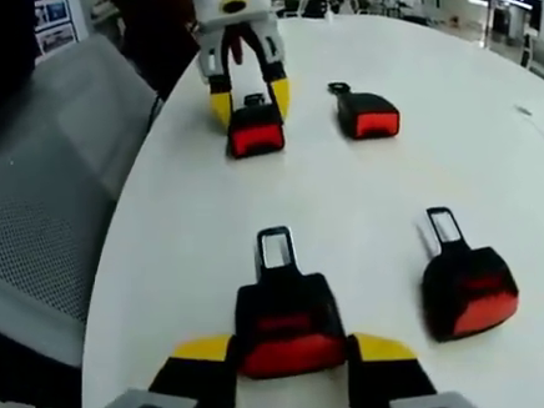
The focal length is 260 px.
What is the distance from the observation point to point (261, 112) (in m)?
0.25

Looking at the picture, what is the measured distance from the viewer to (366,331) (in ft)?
0.40

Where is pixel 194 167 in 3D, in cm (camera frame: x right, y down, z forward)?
(-7.6, -3.6, 24.9)

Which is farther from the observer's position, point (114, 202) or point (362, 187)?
point (114, 202)

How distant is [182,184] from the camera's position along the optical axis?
0.763 ft

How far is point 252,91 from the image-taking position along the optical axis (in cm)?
37.4

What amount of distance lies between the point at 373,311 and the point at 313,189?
10.5 cm

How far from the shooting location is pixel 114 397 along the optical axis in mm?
105

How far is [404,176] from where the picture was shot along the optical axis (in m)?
0.20

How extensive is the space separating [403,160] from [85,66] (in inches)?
16.66

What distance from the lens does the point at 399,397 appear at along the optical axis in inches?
2.12

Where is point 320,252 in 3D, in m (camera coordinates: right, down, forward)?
(0.030, 0.030, 0.161)

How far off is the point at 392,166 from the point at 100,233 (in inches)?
11.26

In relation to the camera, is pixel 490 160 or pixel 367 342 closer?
pixel 367 342

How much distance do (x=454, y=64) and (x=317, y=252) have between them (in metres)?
0.63

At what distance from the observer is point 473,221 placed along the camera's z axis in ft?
0.51

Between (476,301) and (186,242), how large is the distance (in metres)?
0.18

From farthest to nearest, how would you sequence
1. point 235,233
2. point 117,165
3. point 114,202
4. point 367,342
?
1. point 117,165
2. point 114,202
3. point 235,233
4. point 367,342

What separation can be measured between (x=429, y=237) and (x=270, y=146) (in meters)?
0.15

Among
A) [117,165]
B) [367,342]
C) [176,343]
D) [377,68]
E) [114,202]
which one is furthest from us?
[377,68]

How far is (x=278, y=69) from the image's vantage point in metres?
0.26

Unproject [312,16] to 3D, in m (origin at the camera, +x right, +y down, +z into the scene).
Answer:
(0.215, -1.073, 1.214)

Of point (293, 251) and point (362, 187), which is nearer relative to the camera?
point (293, 251)
